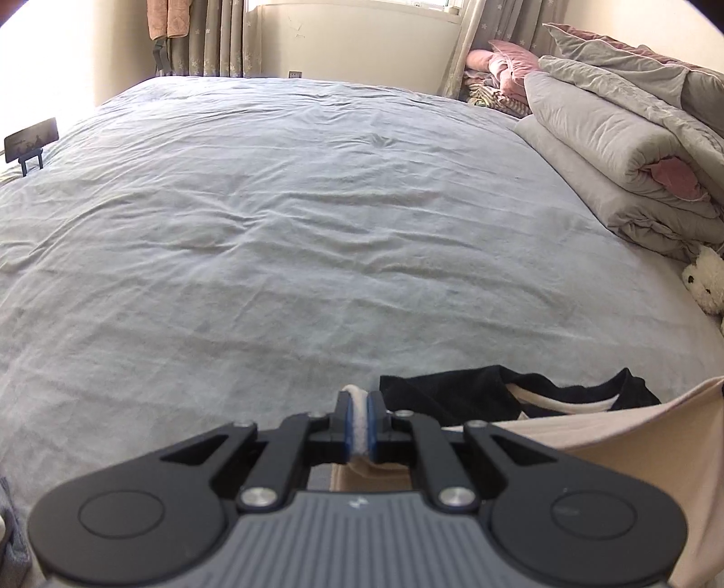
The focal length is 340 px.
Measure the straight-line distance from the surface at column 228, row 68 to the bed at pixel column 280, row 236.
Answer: ~2190 millimetres
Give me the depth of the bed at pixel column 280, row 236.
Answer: ~345 millimetres
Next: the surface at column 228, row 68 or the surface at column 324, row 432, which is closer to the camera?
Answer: the surface at column 324, row 432
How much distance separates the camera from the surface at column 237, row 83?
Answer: ~965 millimetres
